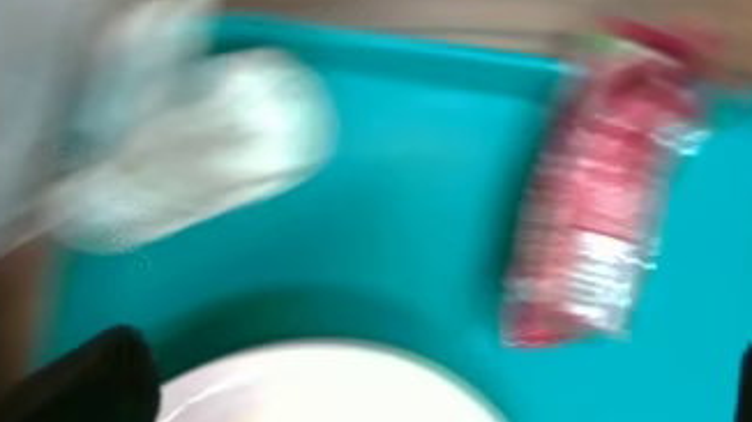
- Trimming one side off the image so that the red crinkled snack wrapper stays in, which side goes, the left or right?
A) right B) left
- B
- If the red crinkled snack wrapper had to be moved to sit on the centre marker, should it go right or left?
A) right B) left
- B
